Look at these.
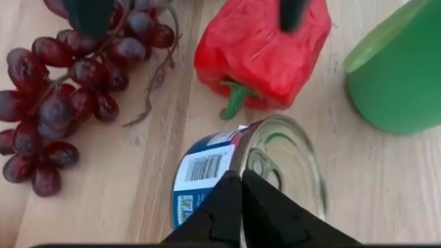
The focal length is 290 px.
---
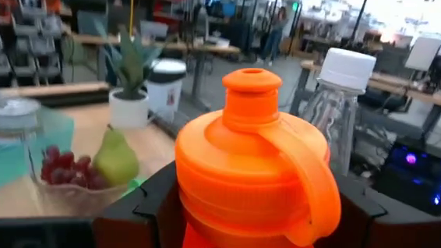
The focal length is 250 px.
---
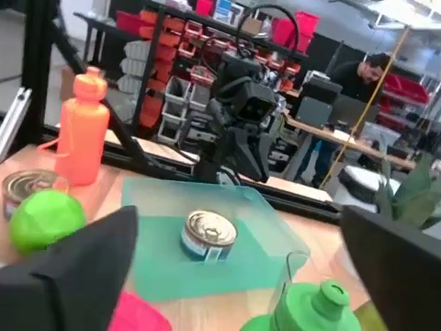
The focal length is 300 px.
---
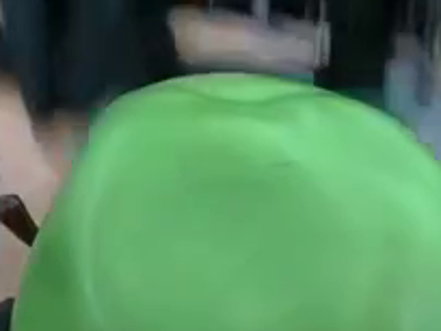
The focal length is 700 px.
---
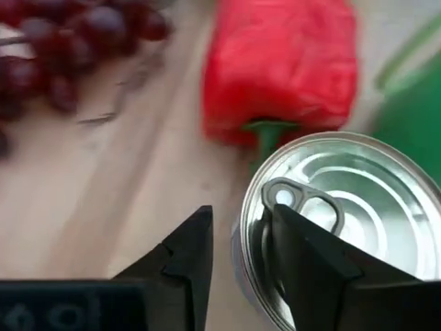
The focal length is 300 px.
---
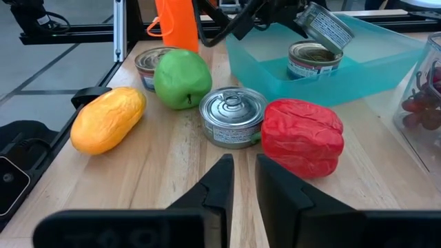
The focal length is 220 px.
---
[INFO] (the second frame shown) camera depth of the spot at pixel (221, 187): 64 mm
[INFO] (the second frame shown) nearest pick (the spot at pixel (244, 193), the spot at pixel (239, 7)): The spot at pixel (244, 193)
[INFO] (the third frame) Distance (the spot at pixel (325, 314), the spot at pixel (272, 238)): 332 mm
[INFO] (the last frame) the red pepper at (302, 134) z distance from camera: 195 mm
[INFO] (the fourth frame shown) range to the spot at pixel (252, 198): 81 mm
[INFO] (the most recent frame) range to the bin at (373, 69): 304 mm
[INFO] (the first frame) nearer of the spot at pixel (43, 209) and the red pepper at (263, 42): The red pepper at (263, 42)
